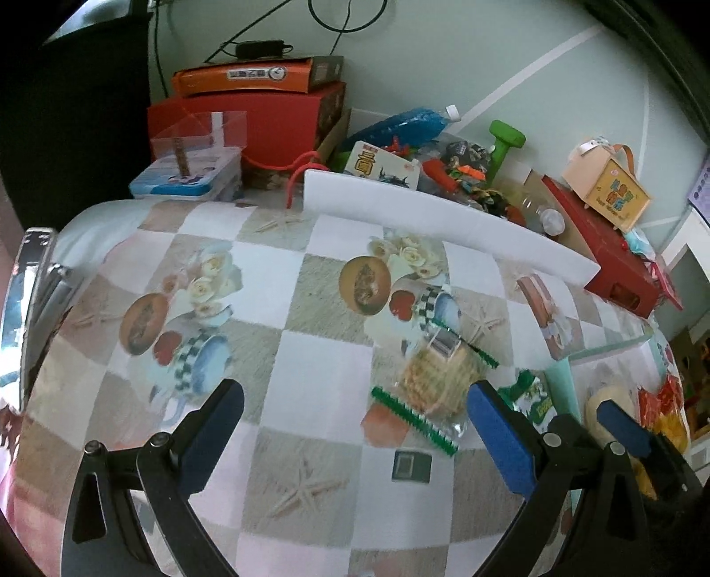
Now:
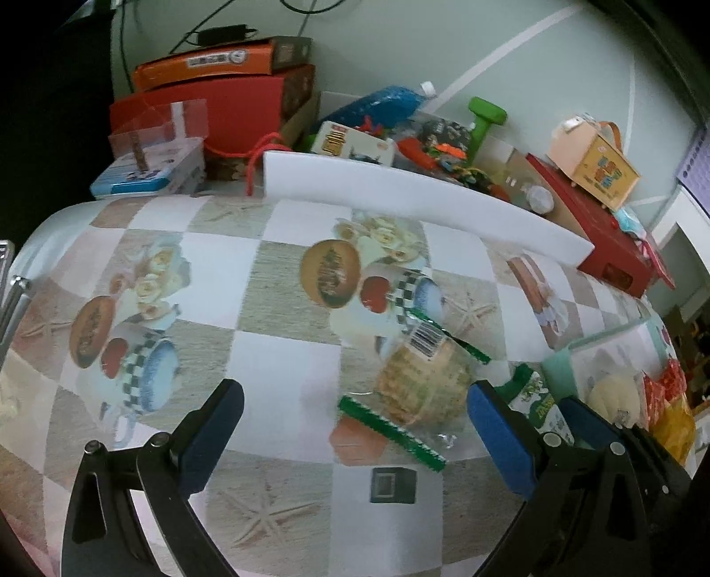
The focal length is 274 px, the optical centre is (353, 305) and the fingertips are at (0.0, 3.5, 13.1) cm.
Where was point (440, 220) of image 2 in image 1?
[460, 241]
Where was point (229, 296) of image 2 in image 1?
[277, 300]
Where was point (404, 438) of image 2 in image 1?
[424, 425]
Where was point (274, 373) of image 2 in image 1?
[316, 367]
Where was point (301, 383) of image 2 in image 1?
[338, 375]
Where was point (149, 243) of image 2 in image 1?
[200, 249]
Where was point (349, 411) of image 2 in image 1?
[380, 399]
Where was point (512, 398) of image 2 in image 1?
[516, 398]
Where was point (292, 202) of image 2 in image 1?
[330, 218]
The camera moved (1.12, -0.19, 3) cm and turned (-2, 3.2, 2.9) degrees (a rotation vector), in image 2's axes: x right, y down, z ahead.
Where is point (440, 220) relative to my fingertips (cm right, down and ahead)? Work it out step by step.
Match in image 1: (460, 241)
Lens distortion: small
With the camera's turn undone = (460, 241) rotated by (2, -3.2, -2.9) degrees = (440, 227)
Shift in y = 227 - 220 = 7 px, too small to triangulate
Estimated depth: about 24.6 cm
Right of the camera: about 8.4 cm
Down from the camera: about -8.2 cm
Offset = (right, down, depth) - fingertips = (8.4, -8.2, 24.6) - (0.0, 3.5, 13.1) = (8.4, -11.7, 11.5) cm
Is that point where the fingertips would close? no
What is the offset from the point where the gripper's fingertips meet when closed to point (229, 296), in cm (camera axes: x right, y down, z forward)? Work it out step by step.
Match in image 1: (277, 300)
Lens distortion: too large to triangulate
Estimated depth: about 15.6 cm
Right of the camera: about -7.6 cm
Down from the camera: about -0.6 cm
Offset = (right, down, depth) - fingertips = (-7.6, -0.6, 15.6) - (0.0, 3.5, 13.1) = (-7.6, -4.1, 2.5) cm
Is that point where the fingertips would close? no
